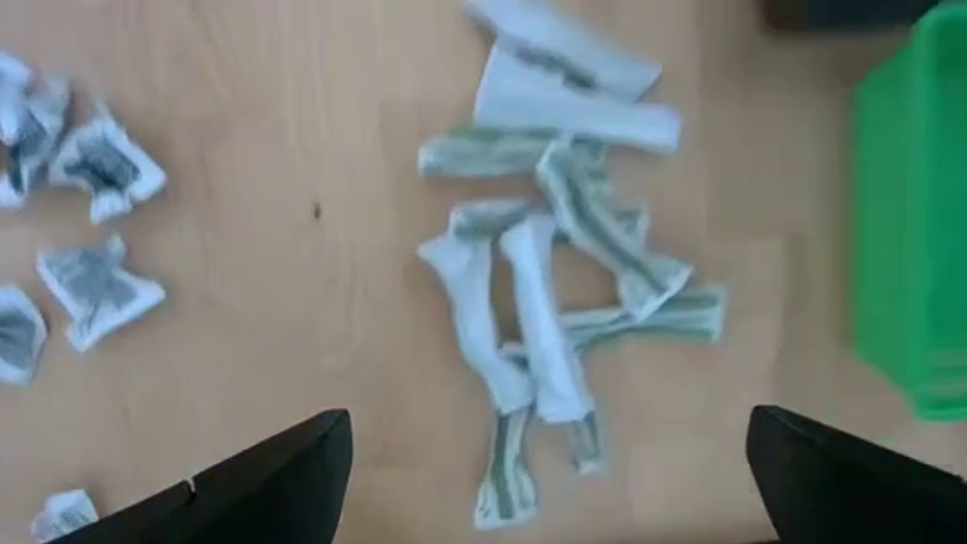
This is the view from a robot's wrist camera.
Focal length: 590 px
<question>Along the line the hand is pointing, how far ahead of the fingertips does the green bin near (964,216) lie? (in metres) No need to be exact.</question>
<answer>Approx. 0.17 metres.</answer>
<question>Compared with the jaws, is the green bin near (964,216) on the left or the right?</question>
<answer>It's right for the green bin near (964,216).</answer>
